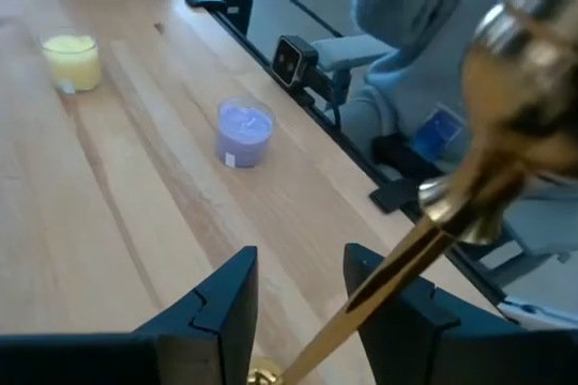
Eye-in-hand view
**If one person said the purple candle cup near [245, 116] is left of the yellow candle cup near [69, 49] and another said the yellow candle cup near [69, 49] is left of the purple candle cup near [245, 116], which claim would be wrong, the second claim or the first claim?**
the first claim

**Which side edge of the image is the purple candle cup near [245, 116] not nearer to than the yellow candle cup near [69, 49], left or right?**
left

